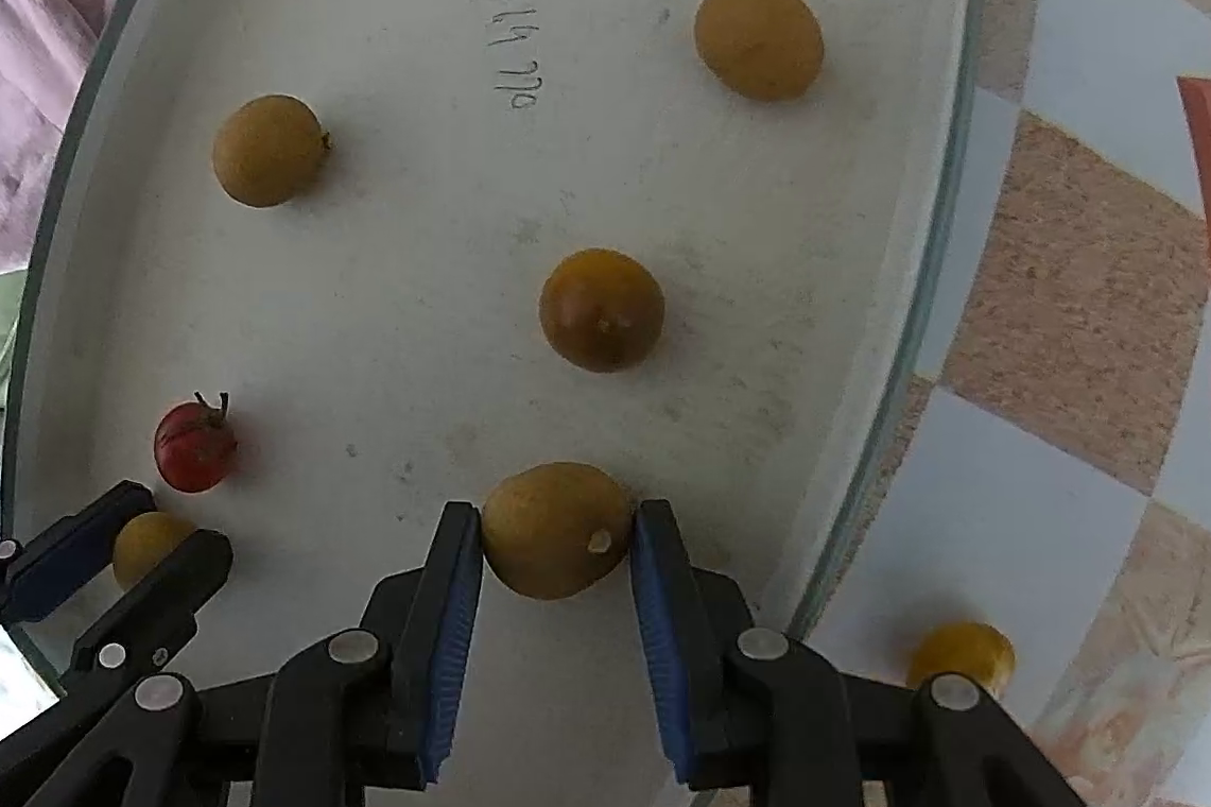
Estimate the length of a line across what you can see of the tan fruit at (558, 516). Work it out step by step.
Real size ≈ 2.6 cm
Edge pixels: (558, 462), (558, 600)
Size in the image = 600 - 462 = 138 px
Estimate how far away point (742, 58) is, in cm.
10.8
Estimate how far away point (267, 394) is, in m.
0.15
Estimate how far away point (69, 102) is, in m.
0.35
